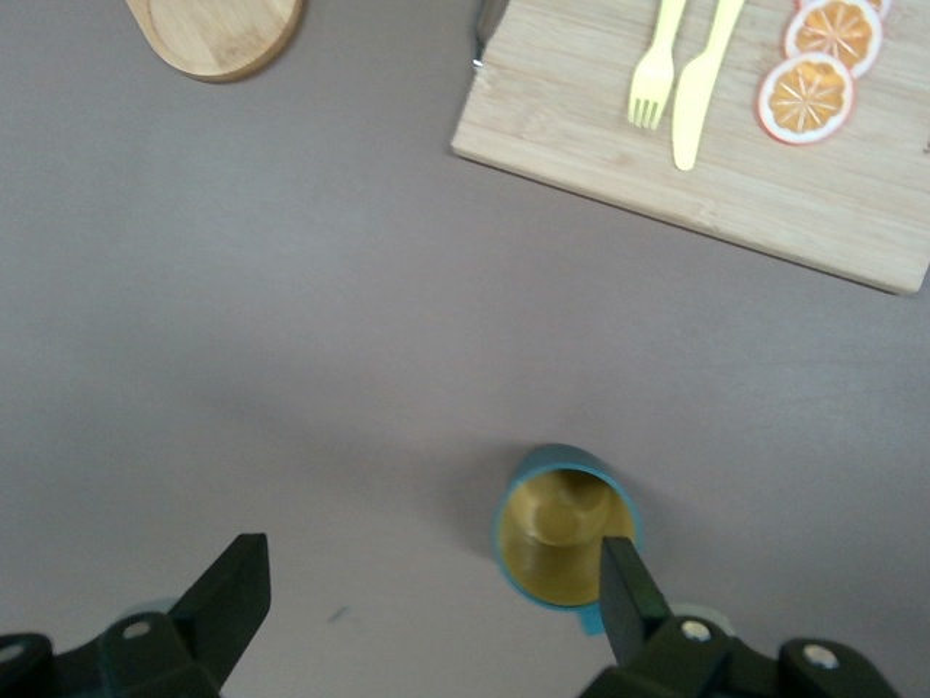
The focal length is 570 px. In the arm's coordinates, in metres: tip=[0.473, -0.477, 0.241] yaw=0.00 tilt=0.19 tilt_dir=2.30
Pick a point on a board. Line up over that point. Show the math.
Board: at (837, 207)
Where the gripper would land: (501, 458)
Error right in the image ~ 0.230 m
Error up in the image ~ 0.166 m
Image right, in the arm's axes = (cos(yaw), sin(yaw)) = (cos(0.00), sin(0.00)) = (1.000, 0.000)
Image up, in the arm's axes = (-sin(yaw), cos(yaw)) = (0.000, 1.000)
Move = error right * image right + error up * image up = 0.230 * (1.000, 0.000) + 0.166 * (0.000, 1.000) = (0.230, 0.166) m
Goal = tip + move = (0.473, -0.477) + (0.230, 0.166) = (0.703, -0.311) m
Length of the move = sqrt(0.230**2 + 0.166**2) = 0.284 m
Lined up before the move (within 0.02 m)? 0.284 >= 0.02, so no
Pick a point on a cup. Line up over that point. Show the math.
Cup: at (563, 502)
Where the gripper would land: (501, 458)
Error right in the image ~ 0.044 m
Error up in the image ~ -0.032 m
Image right, in the arm's axes = (cos(yaw), sin(yaw)) = (cos(0.00), sin(0.00)) = (1.000, 0.000)
Image up, in the arm's axes = (-sin(yaw), cos(yaw)) = (0.000, 1.000)
Move = error right * image right + error up * image up = 0.044 * (1.000, 0.000) + (-0.032) * (0.000, 1.000) = (0.044, -0.032) m
Goal = tip + move = (0.473, -0.477) + (0.044, -0.032) = (0.517, -0.509) m
Length of the move = sqrt(0.044**2 + (-0.032)**2) = 0.054 m
Lined up before the move (within 0.02 m)? 0.054 >= 0.02, so no
